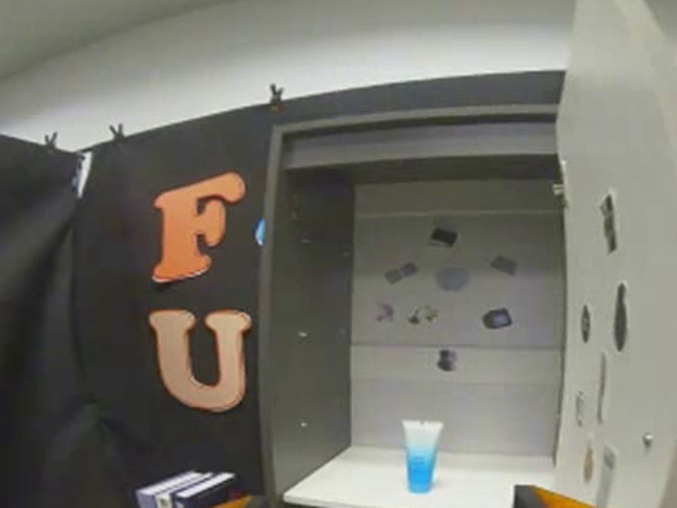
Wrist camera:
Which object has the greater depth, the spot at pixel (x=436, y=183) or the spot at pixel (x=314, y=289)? The spot at pixel (x=436, y=183).
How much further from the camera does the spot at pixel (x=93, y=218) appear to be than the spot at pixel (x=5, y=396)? ~13.2 inches.
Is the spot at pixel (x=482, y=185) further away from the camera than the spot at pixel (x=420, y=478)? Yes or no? Yes.
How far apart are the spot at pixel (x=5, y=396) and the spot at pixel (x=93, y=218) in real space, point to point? ~24.8 inches.
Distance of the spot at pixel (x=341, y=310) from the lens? ~35.3 inches.
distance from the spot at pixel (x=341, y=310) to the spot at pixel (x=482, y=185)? ~14.2 inches.
